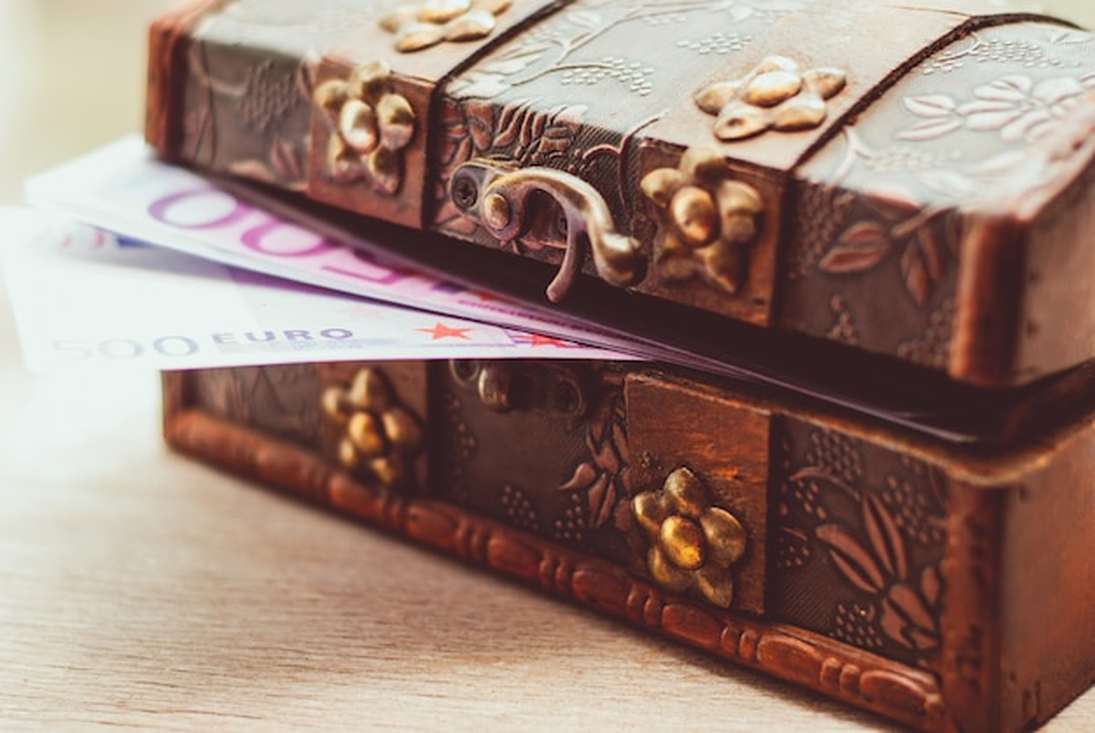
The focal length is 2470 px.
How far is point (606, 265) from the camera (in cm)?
33.1
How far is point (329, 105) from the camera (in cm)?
37.0
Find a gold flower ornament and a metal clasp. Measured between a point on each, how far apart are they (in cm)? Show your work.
Gold flower ornament: at (770, 98), depth: about 32.5 cm
Metal clasp: at (578, 210), depth: about 33.4 cm
Gap across the image: about 2.9 cm
Depth gap = 33.4 - 32.5 = 0.9 cm
Total distance = sqrt(gap across the image^2 + depth gap^2) = sqrt(2.9^2 + 0.9^2) = 3.0 cm
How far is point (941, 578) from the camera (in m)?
0.314
